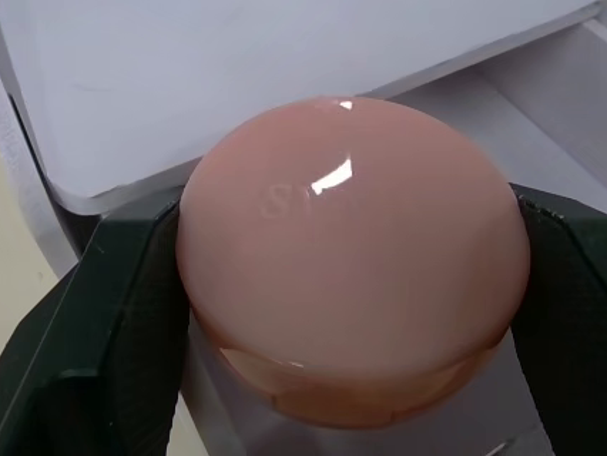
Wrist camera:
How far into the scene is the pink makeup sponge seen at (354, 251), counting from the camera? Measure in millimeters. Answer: 83 millimeters.
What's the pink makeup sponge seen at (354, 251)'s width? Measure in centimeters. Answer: 5.4 centimeters.
